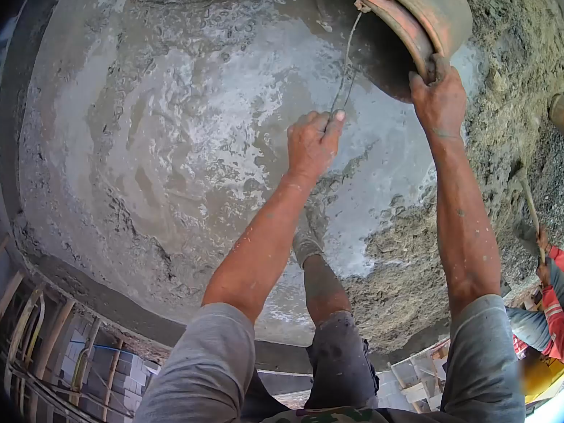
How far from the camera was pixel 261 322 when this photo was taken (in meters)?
0.850

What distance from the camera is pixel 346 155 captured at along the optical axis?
1.733 ft

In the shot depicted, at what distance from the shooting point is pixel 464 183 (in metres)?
0.203

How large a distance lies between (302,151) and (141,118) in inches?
17.18

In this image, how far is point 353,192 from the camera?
22.45 inches

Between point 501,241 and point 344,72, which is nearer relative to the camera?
point 344,72

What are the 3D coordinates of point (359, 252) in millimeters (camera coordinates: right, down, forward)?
(246, 130, 674)

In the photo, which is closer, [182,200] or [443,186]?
[443,186]

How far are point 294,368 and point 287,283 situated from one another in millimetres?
519

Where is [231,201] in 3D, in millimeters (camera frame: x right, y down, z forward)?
(-136, -28, 594)

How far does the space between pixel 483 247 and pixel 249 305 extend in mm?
307

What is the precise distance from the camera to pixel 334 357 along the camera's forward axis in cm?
35.3

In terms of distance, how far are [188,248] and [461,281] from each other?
2.344 feet

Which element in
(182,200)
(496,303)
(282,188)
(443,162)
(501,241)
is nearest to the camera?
(496,303)

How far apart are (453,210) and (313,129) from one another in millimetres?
229

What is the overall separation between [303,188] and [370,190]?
1.064 feet

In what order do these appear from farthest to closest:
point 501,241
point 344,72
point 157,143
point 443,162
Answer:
1. point 501,241
2. point 157,143
3. point 344,72
4. point 443,162

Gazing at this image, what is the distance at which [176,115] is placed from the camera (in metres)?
0.467

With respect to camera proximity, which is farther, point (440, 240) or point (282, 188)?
point (282, 188)

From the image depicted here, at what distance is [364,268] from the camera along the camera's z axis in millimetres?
711

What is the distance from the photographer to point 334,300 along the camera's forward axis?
1.518 feet

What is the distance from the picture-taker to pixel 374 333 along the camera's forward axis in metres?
0.933

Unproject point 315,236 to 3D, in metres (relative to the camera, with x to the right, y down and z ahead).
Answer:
(0.097, 0.071, 0.639)
